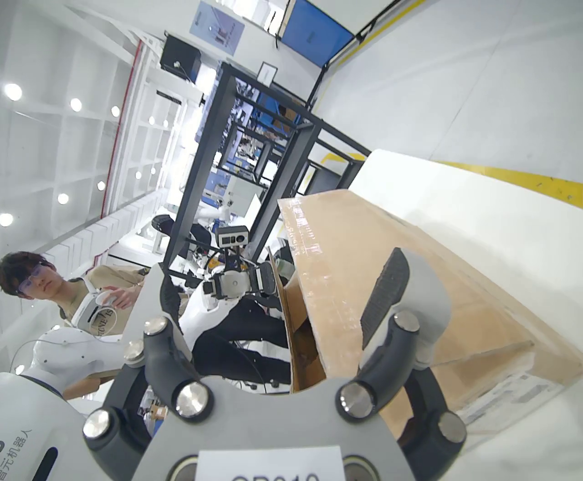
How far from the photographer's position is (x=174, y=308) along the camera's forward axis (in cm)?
9.1

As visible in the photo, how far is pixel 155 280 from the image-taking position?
98 mm

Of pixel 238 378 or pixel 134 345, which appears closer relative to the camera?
pixel 134 345

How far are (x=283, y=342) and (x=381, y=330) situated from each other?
45.18 inches

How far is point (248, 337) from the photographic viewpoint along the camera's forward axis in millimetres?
1041

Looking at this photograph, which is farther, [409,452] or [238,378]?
[238,378]

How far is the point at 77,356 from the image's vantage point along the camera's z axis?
0.448m

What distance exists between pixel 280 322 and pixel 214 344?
0.323 meters

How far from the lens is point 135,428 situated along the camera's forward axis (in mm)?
61

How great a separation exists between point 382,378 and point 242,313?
108.4cm

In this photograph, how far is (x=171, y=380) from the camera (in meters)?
0.061

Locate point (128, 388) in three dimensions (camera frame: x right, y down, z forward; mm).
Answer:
(-51, 49, 67)

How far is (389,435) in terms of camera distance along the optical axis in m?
0.050

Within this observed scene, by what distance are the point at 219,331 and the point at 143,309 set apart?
40.10 inches

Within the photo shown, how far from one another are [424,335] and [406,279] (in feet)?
0.065

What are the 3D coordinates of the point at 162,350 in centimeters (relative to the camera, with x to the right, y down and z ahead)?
(-3.9, 3.7, 6.8)

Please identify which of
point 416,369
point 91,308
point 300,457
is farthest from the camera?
point 91,308

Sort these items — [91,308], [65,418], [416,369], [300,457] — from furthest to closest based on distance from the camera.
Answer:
[91,308] > [65,418] > [416,369] > [300,457]

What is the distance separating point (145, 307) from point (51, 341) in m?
0.610

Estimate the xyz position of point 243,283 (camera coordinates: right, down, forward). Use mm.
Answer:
(-83, 93, 410)

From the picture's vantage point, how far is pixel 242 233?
1.441 ft

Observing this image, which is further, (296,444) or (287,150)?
(287,150)

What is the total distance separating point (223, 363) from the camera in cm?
94.1
